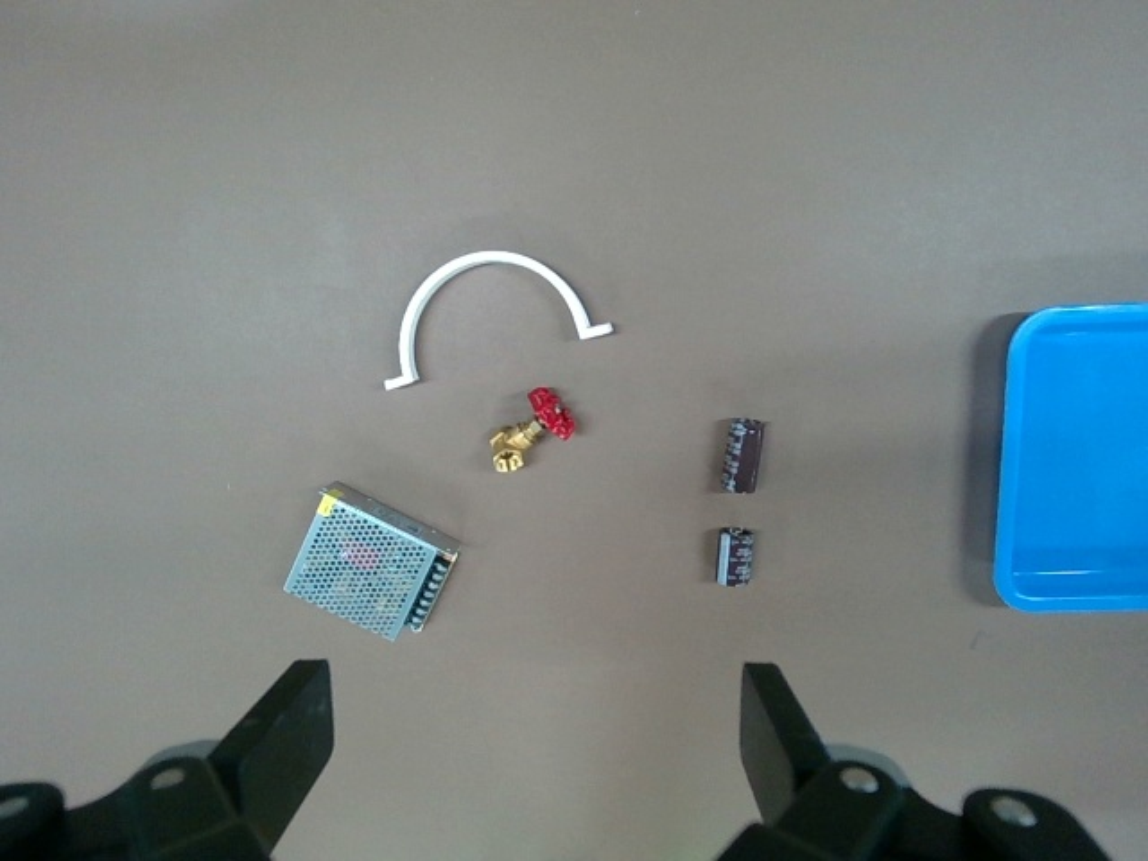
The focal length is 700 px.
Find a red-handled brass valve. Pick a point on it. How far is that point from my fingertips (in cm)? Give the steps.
Where the fingertips would meet: at (535, 701), depth ≈ 16.4 cm
Red-handled brass valve: at (512, 440), depth ≈ 59.5 cm
Ahead = object depth - fingertip depth = 59.5 - 16.4 = 43.1 cm
Right of the fingertips ≈ -4.7 cm
Down from the fingertips ≈ -6.0 cm
Total distance = sqrt(ahead^2 + right^2 + down^2) = sqrt(43.1^2 + (-4.7)^2 + (-6.0)^2) = 43.8 cm
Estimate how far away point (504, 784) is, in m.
0.682
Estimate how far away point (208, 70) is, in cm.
57.9
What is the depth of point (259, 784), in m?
0.118
